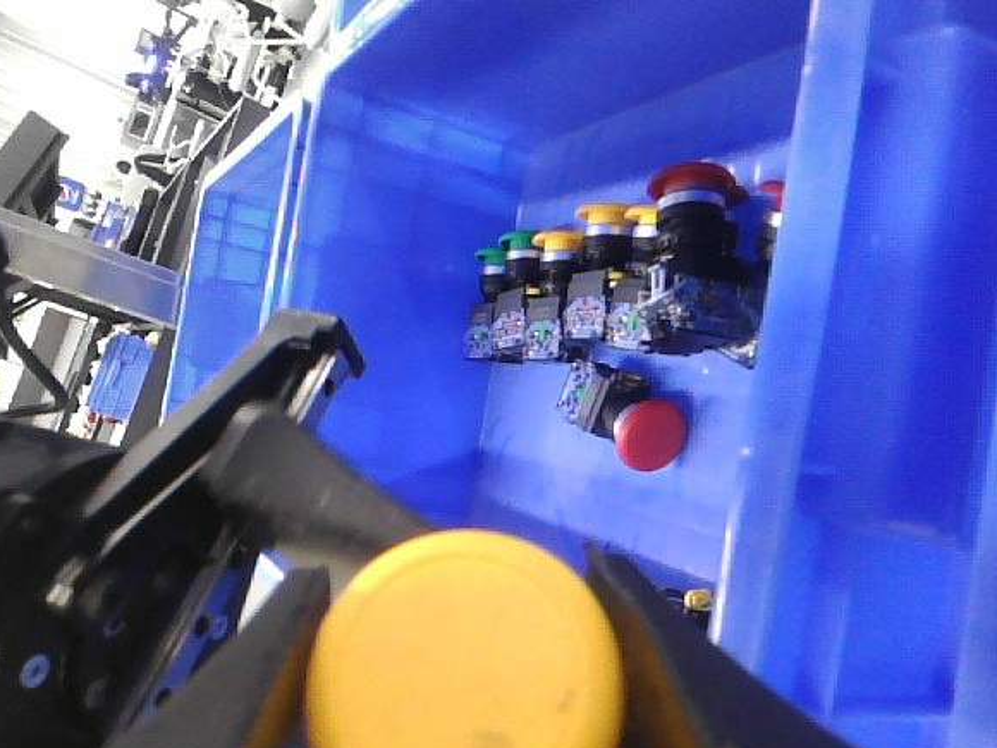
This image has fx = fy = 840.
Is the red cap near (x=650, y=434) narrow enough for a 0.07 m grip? yes
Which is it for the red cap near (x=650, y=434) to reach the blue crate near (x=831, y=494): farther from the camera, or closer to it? closer
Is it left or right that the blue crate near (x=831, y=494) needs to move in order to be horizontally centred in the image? left
